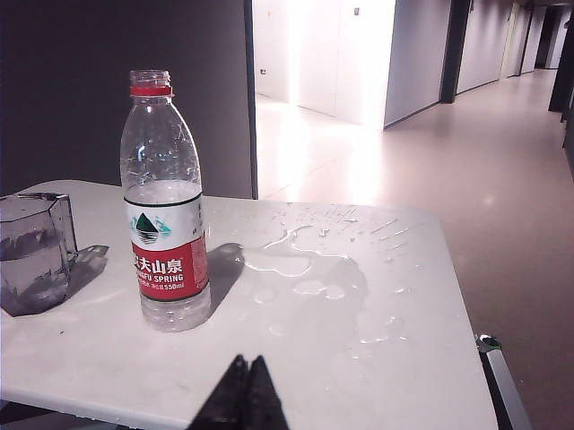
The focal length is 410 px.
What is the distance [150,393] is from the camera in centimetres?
31.5

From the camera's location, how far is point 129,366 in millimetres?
341

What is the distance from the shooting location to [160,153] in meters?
0.32

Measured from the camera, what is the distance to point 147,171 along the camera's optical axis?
0.32m

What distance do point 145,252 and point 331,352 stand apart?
0.597 ft

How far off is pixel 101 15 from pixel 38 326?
5.123 ft

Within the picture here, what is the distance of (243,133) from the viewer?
8.934 ft

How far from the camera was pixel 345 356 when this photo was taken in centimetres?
35.4

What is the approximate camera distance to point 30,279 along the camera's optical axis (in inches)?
15.35

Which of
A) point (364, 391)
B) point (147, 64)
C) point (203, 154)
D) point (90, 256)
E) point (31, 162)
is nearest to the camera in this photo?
point (364, 391)

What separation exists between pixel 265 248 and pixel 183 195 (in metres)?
0.23

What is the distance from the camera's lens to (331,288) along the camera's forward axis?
455 mm

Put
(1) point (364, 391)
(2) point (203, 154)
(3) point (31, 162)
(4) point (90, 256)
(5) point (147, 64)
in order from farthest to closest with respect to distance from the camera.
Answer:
(2) point (203, 154)
(5) point (147, 64)
(3) point (31, 162)
(4) point (90, 256)
(1) point (364, 391)

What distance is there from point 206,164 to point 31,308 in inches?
80.74

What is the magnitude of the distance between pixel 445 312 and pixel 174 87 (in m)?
1.92

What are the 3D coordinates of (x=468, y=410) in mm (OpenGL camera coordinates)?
(130, -145, -302)

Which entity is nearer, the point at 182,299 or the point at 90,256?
the point at 182,299

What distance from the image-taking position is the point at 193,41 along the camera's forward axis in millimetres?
2096

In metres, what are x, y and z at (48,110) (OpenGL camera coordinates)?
(-0.865, 0.367, -1.456)

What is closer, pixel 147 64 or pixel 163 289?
pixel 163 289

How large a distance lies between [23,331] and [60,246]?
8.5 cm

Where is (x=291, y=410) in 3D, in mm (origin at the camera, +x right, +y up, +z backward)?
(-1, -145, -300)

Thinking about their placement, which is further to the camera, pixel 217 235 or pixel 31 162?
pixel 31 162
